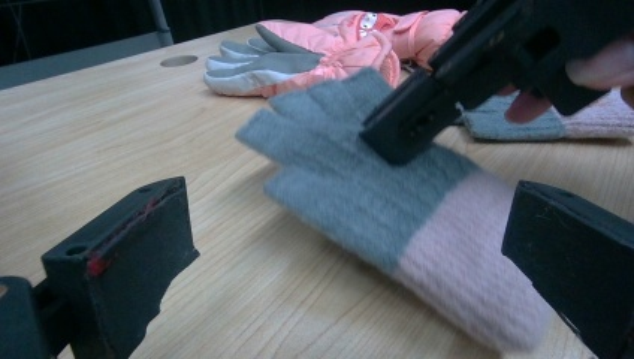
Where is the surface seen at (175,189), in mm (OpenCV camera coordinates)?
(-37, 2, 85)

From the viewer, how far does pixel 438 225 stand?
140 millimetres

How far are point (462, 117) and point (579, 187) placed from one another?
92 millimetres

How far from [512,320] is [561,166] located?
0.468 feet

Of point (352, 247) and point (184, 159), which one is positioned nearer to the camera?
point (352, 247)

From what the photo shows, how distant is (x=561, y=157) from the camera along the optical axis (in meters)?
0.221

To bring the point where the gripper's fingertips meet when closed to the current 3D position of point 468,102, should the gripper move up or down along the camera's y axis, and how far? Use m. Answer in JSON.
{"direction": "up", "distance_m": 0.036}

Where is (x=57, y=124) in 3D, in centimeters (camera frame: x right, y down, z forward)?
(-24.1, -5.1, 29.9)

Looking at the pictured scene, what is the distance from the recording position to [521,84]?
108mm

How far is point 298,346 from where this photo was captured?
128mm

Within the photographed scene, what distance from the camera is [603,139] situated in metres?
0.237

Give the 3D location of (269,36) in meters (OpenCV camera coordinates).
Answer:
(-0.049, -0.147, 0.333)

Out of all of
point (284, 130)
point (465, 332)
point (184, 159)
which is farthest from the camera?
point (184, 159)

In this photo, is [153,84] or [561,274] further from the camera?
[153,84]

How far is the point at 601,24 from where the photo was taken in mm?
94

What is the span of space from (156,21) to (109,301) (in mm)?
1785

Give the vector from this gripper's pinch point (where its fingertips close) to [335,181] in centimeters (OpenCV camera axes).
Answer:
(-0.1, -0.7, 3.6)

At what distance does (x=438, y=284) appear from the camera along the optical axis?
12.6 centimetres

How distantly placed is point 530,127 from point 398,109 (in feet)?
0.514

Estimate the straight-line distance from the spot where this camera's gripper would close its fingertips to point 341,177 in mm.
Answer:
38

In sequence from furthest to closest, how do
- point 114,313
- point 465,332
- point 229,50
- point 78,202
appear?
point 229,50, point 78,202, point 465,332, point 114,313

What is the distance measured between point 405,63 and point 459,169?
0.242 metres

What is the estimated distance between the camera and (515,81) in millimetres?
109

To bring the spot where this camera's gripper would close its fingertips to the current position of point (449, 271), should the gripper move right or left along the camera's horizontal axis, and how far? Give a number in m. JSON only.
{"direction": "right", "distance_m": 0.043}

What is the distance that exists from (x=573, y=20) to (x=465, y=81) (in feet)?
0.109

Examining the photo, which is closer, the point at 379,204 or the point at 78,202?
the point at 379,204

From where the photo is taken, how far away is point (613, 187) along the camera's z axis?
19.5cm
